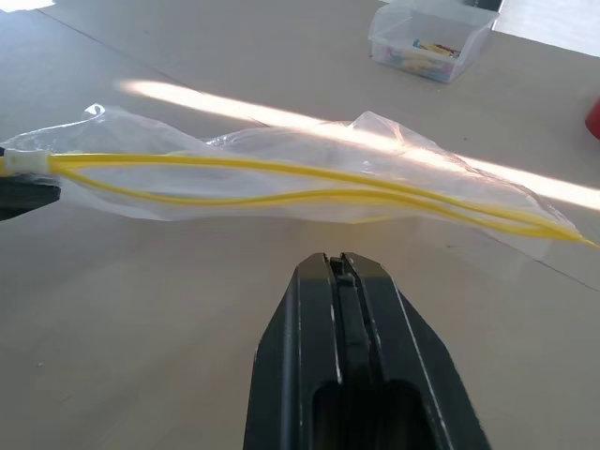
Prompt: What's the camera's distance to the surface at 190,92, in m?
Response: The depth is 0.314 meters.

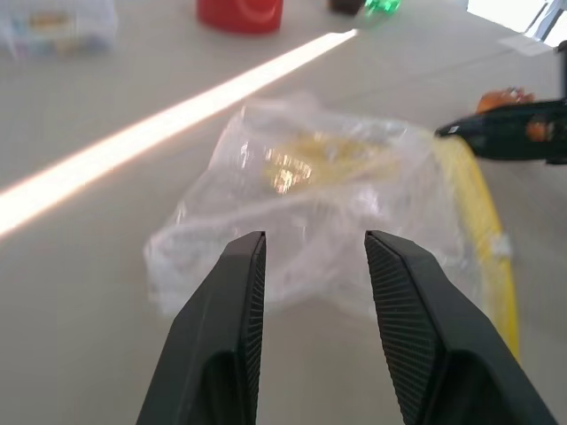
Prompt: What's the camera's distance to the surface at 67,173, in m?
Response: The depth is 0.236 meters.

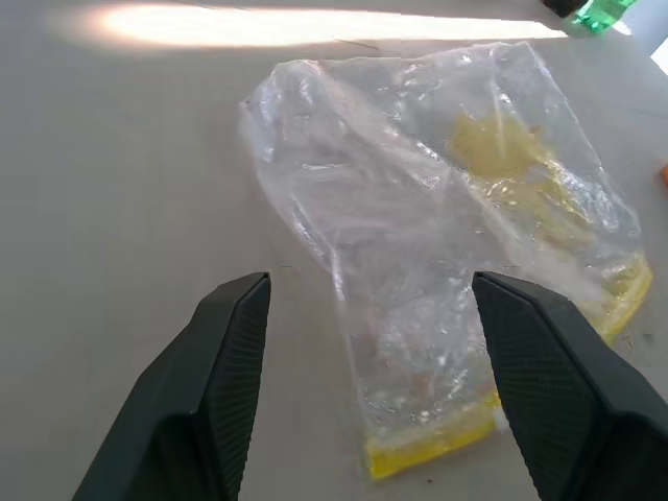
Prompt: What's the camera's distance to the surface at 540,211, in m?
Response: The depth is 0.213 meters.

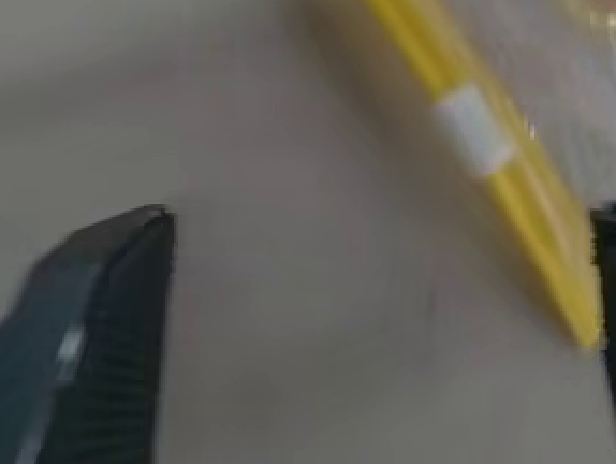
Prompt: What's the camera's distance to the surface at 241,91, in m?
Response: The depth is 0.111 meters.

